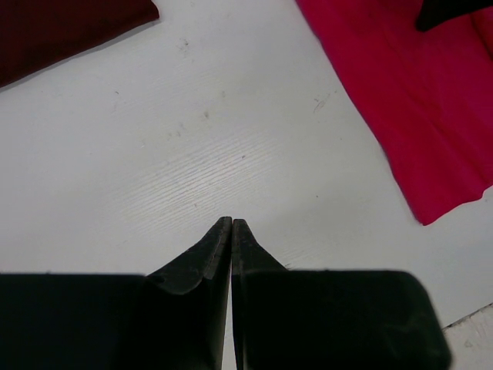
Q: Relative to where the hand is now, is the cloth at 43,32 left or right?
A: The cloth at 43,32? left.
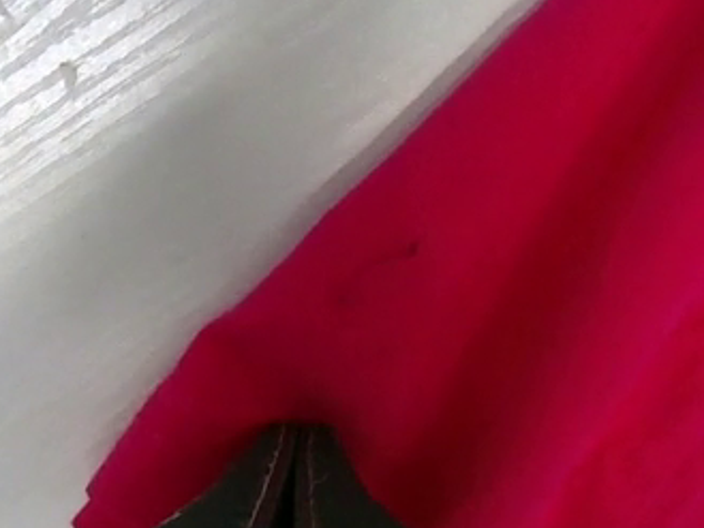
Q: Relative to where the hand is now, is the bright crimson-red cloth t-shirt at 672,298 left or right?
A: The bright crimson-red cloth t-shirt at 672,298? right.
